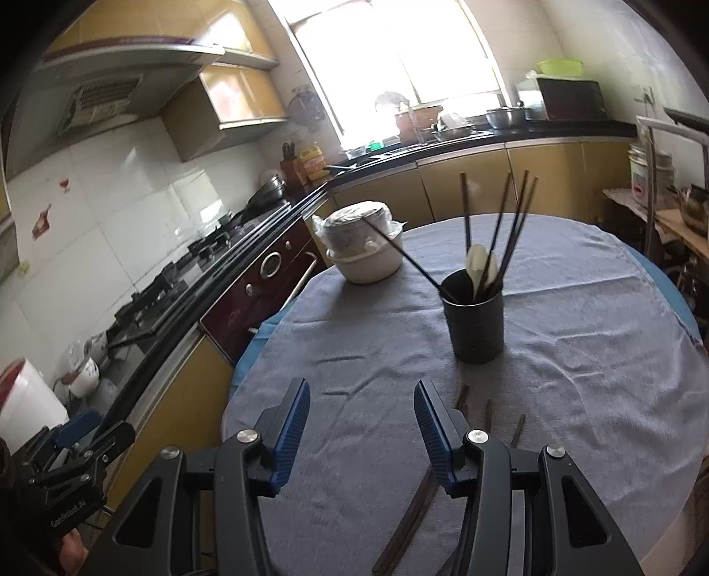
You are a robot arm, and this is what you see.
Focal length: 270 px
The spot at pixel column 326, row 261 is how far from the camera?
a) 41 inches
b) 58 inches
a
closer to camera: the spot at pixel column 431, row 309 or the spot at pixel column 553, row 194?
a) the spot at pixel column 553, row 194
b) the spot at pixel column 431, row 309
b
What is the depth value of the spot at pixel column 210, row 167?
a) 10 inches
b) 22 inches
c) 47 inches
c
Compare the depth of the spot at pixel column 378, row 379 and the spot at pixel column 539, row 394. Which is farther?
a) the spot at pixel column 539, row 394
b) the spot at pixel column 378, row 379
b
